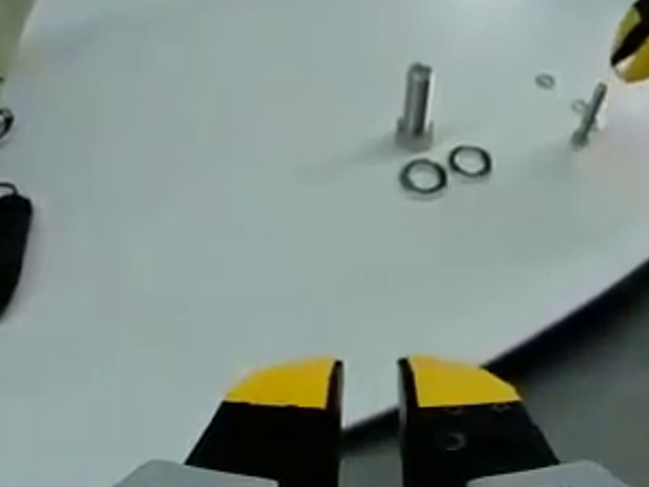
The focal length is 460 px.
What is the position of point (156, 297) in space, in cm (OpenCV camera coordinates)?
(-11.3, 4.0, 29.7)

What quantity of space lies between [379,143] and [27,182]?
0.326m

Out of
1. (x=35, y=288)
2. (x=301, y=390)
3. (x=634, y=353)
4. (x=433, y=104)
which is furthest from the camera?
(x=433, y=104)

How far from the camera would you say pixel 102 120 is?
40.1cm

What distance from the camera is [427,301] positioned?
0.283 metres

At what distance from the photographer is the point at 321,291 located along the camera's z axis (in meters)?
0.293

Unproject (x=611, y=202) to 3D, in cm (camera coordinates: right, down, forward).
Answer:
(22.3, -2.3, 30.8)

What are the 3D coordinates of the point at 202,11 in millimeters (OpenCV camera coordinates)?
(-158, -280, 502)

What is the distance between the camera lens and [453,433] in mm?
82

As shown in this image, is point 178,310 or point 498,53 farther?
point 498,53

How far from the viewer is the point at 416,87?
1.018ft

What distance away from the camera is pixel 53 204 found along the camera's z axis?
346 mm

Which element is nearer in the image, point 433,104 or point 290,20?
point 433,104

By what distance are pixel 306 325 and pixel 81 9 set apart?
58.7cm

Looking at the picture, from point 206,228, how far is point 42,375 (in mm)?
165

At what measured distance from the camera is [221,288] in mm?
298

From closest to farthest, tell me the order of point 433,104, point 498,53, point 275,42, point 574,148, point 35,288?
point 35,288
point 574,148
point 433,104
point 498,53
point 275,42

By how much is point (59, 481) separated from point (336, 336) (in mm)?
208

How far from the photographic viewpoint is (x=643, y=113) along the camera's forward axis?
358 millimetres

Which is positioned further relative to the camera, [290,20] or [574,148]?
[290,20]

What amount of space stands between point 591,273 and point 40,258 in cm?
41.1

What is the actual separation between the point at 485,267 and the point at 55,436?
12.09 inches

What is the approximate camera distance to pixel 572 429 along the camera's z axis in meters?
0.229
